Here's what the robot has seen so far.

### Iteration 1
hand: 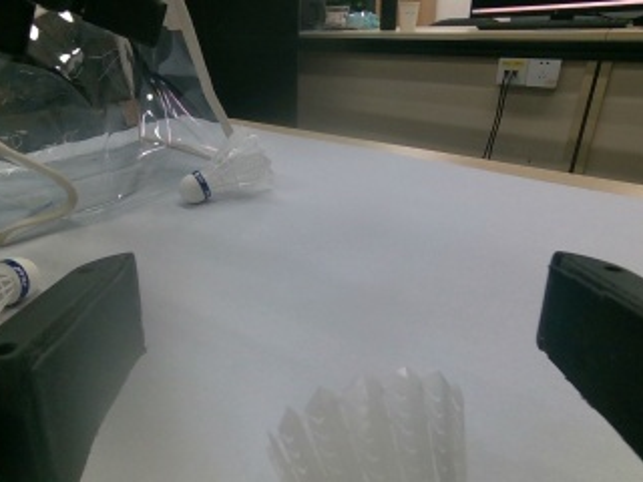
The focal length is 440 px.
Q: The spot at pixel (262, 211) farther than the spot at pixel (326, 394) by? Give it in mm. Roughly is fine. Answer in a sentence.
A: That's about 176 millimeters.

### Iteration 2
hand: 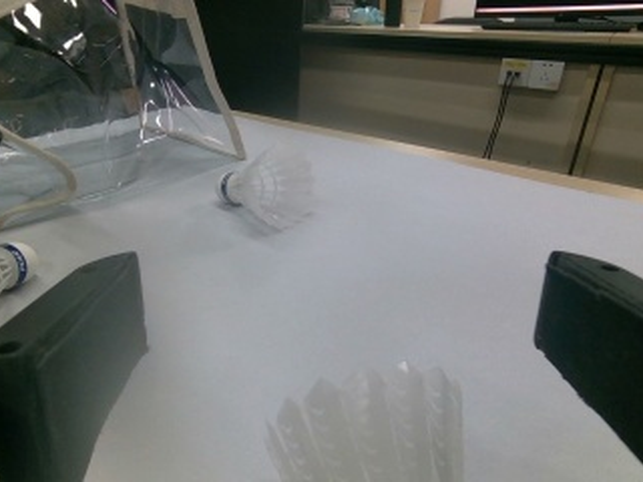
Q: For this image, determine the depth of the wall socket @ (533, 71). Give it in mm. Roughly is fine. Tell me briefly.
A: About 1407 millimeters from the camera.
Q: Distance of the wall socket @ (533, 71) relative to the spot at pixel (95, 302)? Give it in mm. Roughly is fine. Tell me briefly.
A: About 1613 millimeters.
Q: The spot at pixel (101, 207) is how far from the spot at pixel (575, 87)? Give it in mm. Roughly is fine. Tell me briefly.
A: 1463 millimeters
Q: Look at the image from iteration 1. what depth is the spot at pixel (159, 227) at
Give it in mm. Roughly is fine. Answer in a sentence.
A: It's 340 millimeters away.
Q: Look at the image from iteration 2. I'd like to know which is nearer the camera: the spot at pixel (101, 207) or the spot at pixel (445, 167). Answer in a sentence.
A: It's the spot at pixel (101, 207).

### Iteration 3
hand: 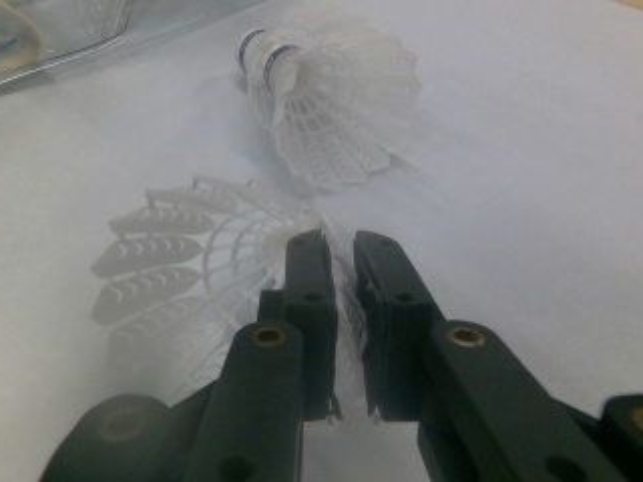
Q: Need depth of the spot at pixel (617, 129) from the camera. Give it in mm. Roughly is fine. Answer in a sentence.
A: That's 209 millimeters.
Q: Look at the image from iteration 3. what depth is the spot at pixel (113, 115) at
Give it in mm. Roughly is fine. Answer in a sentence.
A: It's 223 millimeters away.
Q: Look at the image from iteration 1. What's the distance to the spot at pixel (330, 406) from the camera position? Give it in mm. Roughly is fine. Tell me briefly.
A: Somewhere near 181 millimeters.

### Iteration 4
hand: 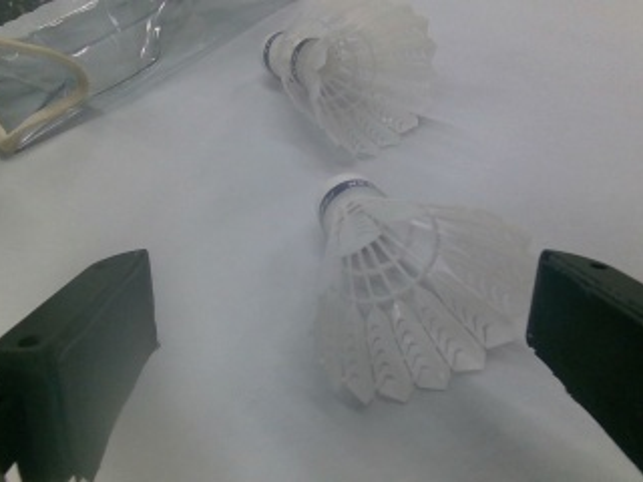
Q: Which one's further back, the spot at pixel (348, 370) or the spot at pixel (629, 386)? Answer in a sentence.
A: The spot at pixel (348, 370) is farther.

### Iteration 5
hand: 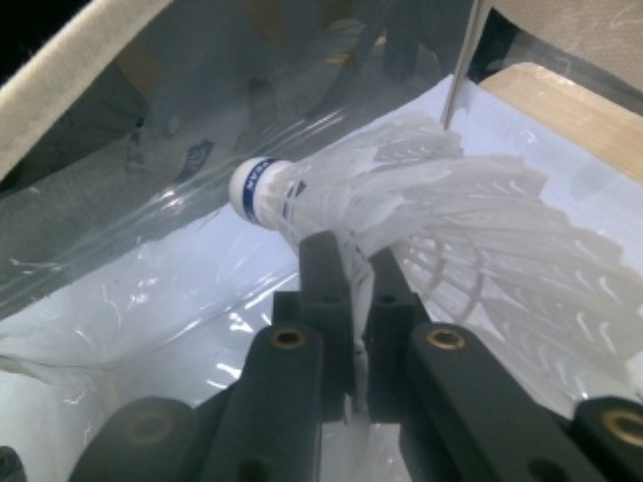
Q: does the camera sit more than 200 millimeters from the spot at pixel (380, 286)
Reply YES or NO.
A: NO

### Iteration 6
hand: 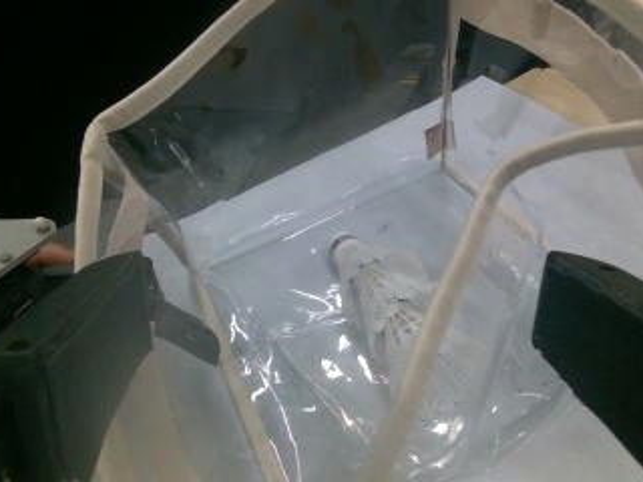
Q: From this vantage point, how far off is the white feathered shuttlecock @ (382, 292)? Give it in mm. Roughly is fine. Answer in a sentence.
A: I'd estimate 325 millimeters.
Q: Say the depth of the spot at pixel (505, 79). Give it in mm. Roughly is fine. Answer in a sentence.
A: I'd estimate 493 millimeters.
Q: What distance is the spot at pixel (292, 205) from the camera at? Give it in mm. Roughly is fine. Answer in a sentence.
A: It's roughly 400 millimeters from the lens.
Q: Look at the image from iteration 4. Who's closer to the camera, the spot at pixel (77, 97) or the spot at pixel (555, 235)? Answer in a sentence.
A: That's the spot at pixel (555, 235).
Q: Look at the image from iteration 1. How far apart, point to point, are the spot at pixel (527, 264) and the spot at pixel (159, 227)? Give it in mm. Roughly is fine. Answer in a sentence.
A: I get 266 millimeters.
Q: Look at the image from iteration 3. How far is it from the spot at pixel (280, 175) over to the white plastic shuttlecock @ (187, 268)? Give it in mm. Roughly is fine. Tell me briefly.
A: 58 millimeters
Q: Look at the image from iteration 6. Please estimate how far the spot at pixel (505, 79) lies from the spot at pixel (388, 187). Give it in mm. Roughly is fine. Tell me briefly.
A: Best guess: 218 millimeters.
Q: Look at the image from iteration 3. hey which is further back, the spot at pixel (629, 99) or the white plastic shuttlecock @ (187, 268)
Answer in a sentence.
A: The spot at pixel (629, 99) is the more distant one.
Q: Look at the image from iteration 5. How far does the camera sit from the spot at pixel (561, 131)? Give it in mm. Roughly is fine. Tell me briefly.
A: Approximately 381 millimeters.
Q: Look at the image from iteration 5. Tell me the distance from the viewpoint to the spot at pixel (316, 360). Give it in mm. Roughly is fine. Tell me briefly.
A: Estimated at 66 millimeters.
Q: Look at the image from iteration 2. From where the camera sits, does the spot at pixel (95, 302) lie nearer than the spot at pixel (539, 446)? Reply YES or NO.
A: YES
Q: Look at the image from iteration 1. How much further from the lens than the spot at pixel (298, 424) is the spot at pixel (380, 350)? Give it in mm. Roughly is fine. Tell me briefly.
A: Approximately 39 millimeters.
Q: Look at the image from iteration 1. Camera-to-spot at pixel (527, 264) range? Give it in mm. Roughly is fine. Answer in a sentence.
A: I'd estimate 284 millimeters.
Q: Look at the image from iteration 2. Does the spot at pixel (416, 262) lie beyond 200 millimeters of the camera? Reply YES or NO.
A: YES
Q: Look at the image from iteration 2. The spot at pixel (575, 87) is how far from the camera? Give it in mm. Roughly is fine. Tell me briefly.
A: About 1365 millimeters from the camera.
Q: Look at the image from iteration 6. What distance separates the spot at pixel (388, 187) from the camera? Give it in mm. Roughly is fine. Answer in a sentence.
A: The spot at pixel (388, 187) sits about 396 millimeters away.
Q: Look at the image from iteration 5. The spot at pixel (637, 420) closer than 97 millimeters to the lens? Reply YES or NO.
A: YES
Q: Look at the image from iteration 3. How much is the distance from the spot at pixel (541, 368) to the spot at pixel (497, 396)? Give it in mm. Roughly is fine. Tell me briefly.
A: Looks like 89 millimeters.
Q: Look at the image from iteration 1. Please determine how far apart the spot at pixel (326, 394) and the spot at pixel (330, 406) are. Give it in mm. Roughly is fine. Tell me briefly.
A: Somewhere around 7 millimeters.
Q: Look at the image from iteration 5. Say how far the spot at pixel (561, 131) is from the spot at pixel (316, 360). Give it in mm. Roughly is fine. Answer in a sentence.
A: They're about 393 millimeters apart.
